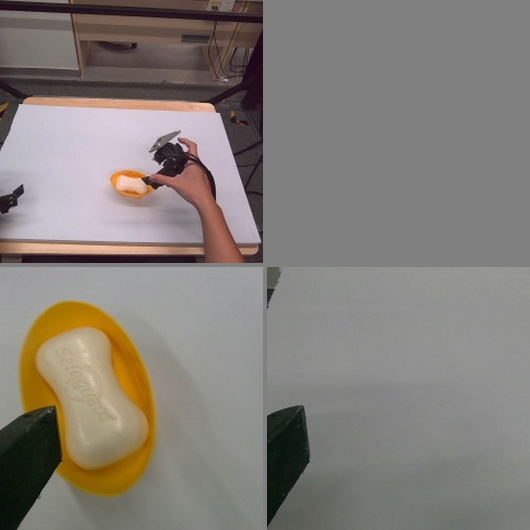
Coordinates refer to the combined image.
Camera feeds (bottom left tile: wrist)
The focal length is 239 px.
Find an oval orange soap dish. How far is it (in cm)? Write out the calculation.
Pixel: (139, 382)
Opposite edges: (43, 312), (135, 481)
Size in pixels = sqrt((135 - 43)^2 + (481 - 312)^2) = 192 px
Actual size: about 12.4 cm
Depth = focal length * actual size / size in pixels = 239 * 12.4 / 192 = 15.4 cm
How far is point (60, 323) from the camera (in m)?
0.160
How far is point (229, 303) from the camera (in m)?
0.233
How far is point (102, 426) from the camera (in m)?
0.137
